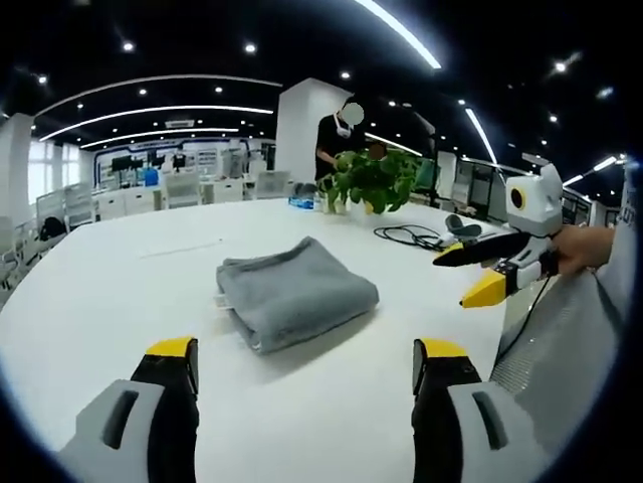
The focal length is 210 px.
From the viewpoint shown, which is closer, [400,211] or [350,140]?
[400,211]

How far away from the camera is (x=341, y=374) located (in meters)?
0.186

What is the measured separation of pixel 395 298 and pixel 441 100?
4.566 m

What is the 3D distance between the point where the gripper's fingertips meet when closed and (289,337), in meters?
0.087

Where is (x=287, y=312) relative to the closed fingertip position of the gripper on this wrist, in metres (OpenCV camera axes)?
(-0.025, 0.018, 0.083)

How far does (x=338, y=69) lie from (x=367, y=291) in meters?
3.980

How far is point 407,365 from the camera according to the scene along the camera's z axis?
0.638 feet

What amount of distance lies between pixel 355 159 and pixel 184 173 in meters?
2.502

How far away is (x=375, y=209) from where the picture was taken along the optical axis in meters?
0.714

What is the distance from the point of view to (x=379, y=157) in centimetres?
69.9

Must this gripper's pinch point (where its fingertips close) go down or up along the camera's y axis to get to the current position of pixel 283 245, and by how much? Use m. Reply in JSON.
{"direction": "up", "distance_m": 0.050}

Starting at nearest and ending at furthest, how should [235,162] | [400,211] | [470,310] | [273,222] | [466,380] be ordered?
[466,380]
[470,310]
[273,222]
[400,211]
[235,162]

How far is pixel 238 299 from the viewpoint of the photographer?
0.768ft

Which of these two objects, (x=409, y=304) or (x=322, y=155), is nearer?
(x=409, y=304)

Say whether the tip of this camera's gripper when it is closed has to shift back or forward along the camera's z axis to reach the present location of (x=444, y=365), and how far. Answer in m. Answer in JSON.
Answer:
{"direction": "back", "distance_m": 0.052}

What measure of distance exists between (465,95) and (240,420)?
4632mm

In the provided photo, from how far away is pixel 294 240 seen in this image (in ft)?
1.832

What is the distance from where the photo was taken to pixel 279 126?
376.7 centimetres

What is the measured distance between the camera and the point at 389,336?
0.242 metres

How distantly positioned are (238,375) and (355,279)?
0.199 metres

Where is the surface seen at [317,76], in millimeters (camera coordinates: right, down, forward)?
(48, -3123, 3070)

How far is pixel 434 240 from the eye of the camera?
652mm

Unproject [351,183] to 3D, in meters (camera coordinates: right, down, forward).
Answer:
(0.126, -0.215, 0.723)

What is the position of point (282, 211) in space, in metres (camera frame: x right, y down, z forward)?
(-0.138, -0.140, 0.890)

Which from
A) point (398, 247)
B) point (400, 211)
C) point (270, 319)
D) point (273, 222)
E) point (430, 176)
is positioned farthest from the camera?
point (430, 176)

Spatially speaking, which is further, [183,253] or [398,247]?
[398,247]

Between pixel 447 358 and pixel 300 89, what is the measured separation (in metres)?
4.231
